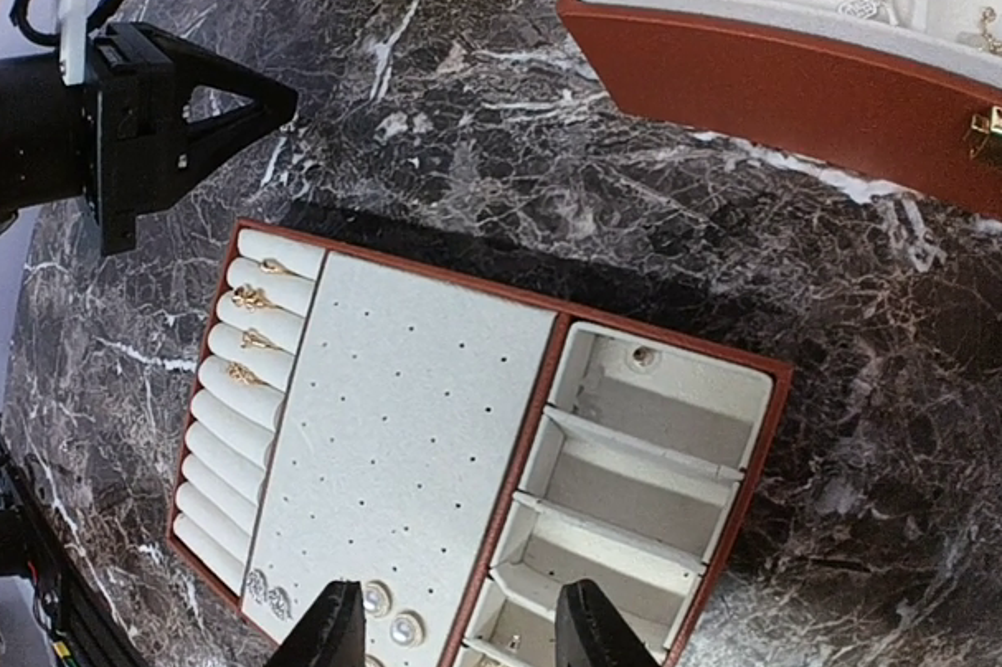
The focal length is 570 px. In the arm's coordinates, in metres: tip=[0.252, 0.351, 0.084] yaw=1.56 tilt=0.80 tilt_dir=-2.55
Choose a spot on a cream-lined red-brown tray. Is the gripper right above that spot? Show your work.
Cream-lined red-brown tray: pixel (425, 402)
Spot straight below the gripper: (582, 537)
Error right in the image ~ -0.041 m
Error up in the image ~ 0.041 m
Image right, in the arm's axes = (cos(yaw), sin(yaw)) = (cos(1.56), sin(1.56)) = (0.011, 1.000)
Image up, in the arm's axes = (-sin(yaw), cos(yaw)) = (-1.000, 0.011)
Move = error right * image right + error up * image up = -0.041 * (0.011, 1.000) + 0.041 * (-1.000, 0.011) = (-0.041, -0.041) m
Goal = tip + move = (0.252, 0.351) + (-0.041, -0.041) = (0.211, 0.310) m
Length of the move = sqrt((-0.041)**2 + (-0.041)**2) = 0.058 m
Lined up (within 0.02 m)? 0.058 >= 0.02, so no
